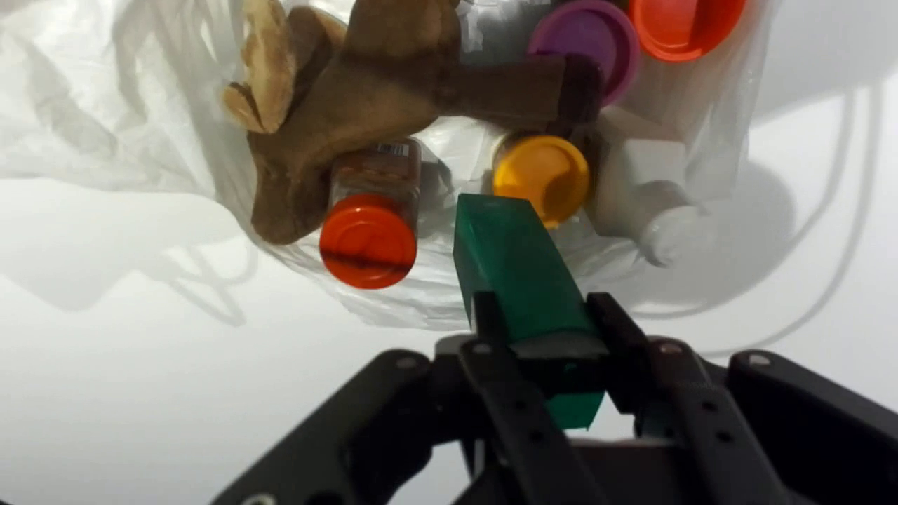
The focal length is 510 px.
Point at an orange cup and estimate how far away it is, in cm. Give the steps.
Pixel: (684, 27)
Edges: (636, 31), (731, 31)
Apparent size = 731 - 636 = 95 px
Physical size: about 4.2 cm
Distance = focal length * physical size / apparent size = 510 * 4.2 / 95 = 22.5 cm
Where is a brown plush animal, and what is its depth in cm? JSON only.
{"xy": [347, 88], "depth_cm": 24.1}
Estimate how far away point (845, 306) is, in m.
0.395
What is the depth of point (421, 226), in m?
0.330
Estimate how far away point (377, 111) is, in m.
0.241
